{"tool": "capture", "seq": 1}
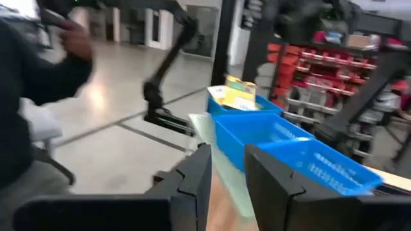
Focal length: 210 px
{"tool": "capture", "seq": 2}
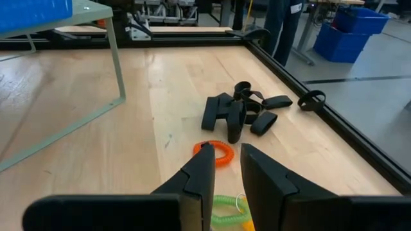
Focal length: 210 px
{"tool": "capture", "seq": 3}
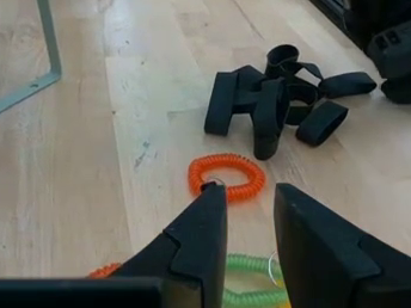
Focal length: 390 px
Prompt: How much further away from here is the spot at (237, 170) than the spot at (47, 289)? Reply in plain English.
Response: That's about 0.9 ft.

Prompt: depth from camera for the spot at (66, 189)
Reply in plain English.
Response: Around 0.9 ft.

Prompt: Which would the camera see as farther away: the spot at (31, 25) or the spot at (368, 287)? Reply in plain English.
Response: I'd go with the spot at (31, 25).

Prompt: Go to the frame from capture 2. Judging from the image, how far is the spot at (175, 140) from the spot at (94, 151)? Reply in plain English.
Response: They're about 0.4 ft apart.

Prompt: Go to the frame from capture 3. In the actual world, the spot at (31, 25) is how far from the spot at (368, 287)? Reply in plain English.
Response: ~1.5 ft

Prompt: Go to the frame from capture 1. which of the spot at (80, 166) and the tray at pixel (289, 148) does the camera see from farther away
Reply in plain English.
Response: That would be the spot at (80, 166).

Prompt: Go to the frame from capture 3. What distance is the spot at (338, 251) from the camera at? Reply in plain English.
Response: Looks like 0.2 ft.

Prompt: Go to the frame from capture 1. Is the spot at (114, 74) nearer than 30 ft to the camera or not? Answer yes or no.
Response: yes

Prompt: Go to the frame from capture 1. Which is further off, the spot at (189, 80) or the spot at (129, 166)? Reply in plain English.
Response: The farther one is the spot at (189, 80).

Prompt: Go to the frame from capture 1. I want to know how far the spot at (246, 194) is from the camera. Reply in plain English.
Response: Roughly 0.9 ft.

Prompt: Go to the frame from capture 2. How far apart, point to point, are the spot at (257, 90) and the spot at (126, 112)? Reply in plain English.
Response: 0.9 ft or so.

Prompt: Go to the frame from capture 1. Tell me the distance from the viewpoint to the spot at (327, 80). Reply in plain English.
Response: I'd estimate 6.4 ft.

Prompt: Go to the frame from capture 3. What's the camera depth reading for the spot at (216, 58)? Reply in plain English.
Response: The camera is 1.4 ft from the spot at (216, 58).

